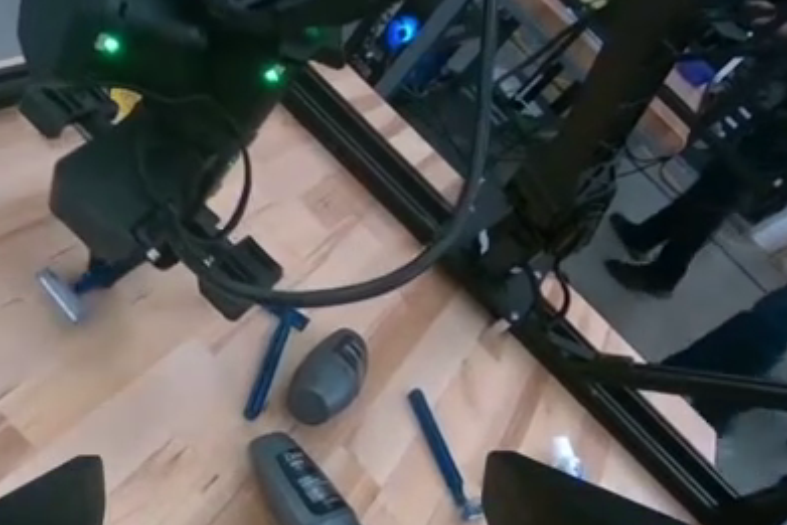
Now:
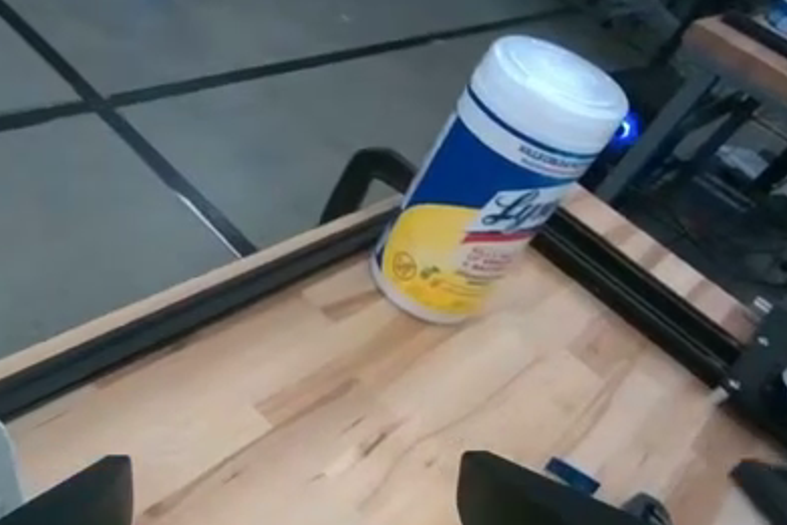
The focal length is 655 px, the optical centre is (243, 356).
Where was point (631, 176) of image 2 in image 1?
[405, 76]
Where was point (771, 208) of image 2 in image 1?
[518, 123]
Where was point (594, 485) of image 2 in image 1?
[305, 321]
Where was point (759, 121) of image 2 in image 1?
[516, 42]
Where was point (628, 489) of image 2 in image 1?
[335, 325]
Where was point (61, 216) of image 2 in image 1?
out of view
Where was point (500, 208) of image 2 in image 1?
hidden
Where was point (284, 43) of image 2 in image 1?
out of view
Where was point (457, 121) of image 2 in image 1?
out of view
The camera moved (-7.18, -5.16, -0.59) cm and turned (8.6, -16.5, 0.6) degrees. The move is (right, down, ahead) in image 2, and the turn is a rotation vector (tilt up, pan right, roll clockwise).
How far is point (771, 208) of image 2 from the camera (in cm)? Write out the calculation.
Same point in image 1: (518, 123)
Lens distortion: too large to triangulate
Depth by eye ≈ 245.9 cm
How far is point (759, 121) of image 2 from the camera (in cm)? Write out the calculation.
Same point in image 1: (516, 42)
Lens distortion: too large to triangulate
Depth by eye ≈ 258.0 cm
